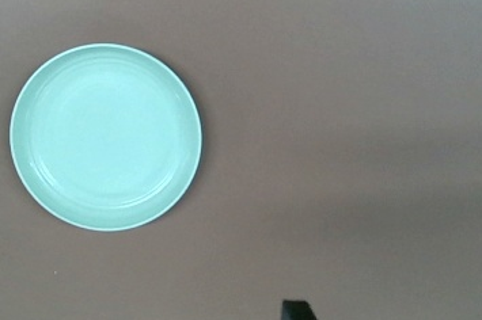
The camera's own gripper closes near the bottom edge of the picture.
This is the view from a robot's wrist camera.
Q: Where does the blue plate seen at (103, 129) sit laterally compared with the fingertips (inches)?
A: 2.1 in to the left
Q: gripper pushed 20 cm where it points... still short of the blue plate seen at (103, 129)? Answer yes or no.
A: yes
